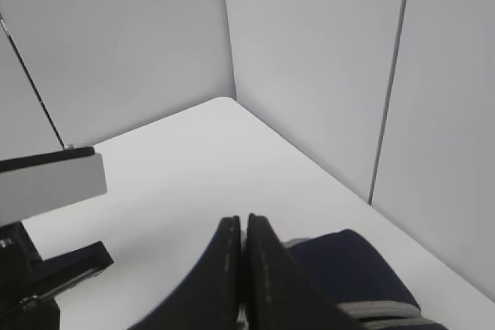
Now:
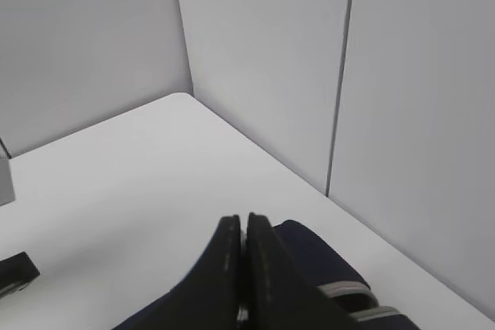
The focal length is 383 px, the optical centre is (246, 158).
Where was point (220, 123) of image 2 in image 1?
[263, 128]
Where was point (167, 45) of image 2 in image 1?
[214, 50]
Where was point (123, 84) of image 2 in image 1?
[171, 87]
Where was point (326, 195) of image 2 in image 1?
[369, 203]
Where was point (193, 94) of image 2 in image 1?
[236, 98]
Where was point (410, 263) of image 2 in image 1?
[455, 276]
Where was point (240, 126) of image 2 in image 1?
[282, 131]
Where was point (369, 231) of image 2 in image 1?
[413, 242]
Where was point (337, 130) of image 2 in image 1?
[384, 139]
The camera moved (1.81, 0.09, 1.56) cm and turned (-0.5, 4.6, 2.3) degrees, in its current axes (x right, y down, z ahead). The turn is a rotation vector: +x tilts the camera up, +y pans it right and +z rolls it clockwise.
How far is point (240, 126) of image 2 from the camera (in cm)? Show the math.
Match in image 1: (282, 131)
Lens distortion: small
With the camera's turn undone = (282, 131) rotated by (0.5, -4.6, -2.3) degrees = (250, 127)
Disparity in x = 250 - 240 = 10 px
Pixels from centre = 250 - 246 = 4 px
Depth = (focal length * move right - pixels from centre * move ahead) / disparity = (383 * 1.81 - 4 * 1.56) / 10 = (693.23 - 6.24) / 10 = 686.99 / 10 = 68.7 cm
